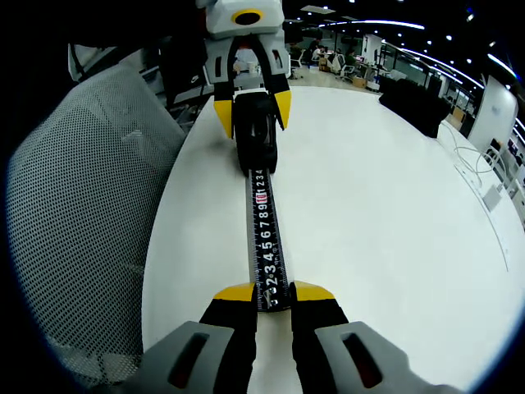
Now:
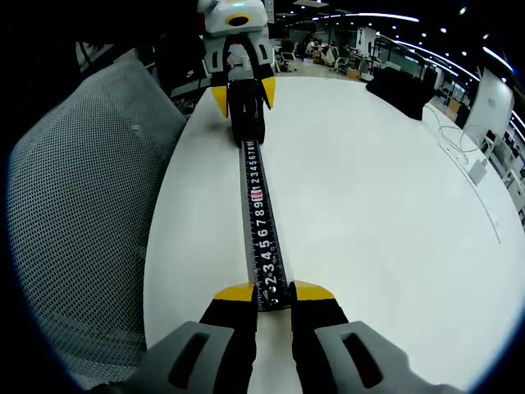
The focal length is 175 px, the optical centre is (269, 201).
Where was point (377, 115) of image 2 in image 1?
[394, 133]
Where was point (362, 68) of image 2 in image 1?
[368, 76]
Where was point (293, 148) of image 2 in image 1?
[308, 176]
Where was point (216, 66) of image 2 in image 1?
[220, 75]
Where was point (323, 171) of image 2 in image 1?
[343, 209]
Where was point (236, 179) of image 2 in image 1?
[242, 216]
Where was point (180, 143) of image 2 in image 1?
[178, 161]
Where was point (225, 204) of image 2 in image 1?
[230, 250]
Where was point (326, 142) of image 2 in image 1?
[344, 169]
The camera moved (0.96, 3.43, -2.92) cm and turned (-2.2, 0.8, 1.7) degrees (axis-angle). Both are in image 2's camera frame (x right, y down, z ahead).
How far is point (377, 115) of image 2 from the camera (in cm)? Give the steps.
Match in image 1: (394, 133)
Lens distortion: too large to triangulate
Depth by eye: about 31.5 cm
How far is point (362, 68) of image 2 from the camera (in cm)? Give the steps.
Match in image 1: (368, 76)
Lens distortion: too large to triangulate
Depth by eye: about 297.7 cm
